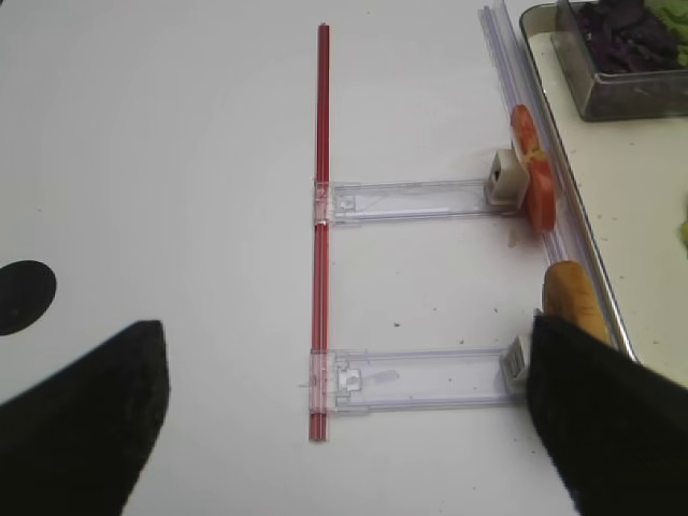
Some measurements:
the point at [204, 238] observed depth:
15.6 inches
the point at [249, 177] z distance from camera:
16.8 inches
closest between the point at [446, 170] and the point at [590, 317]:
the point at [590, 317]
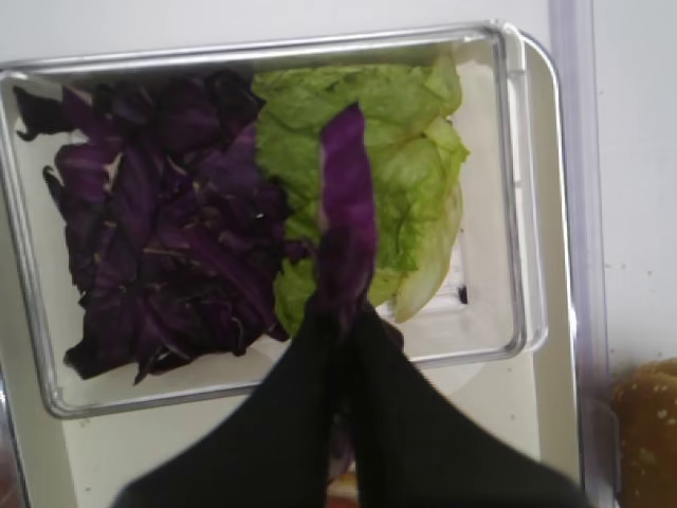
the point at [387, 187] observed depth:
8.9 inches
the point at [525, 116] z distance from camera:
8.4 inches
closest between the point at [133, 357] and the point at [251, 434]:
the point at [251, 434]
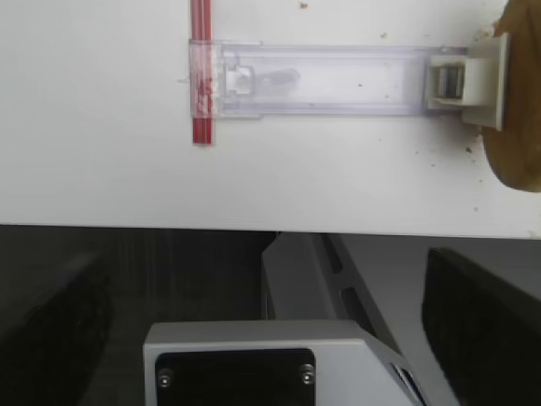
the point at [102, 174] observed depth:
9.6 inches
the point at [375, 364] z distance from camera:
9.7 inches
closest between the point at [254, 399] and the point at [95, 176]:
the point at [254, 399]
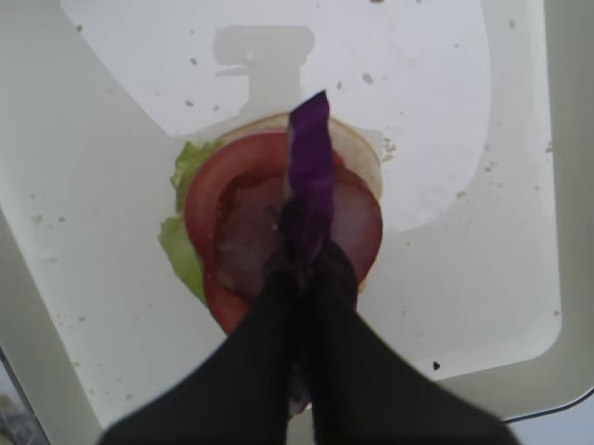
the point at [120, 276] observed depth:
8.0 inches
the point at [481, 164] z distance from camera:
7.7 inches
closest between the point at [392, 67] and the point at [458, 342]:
the point at [392, 67]
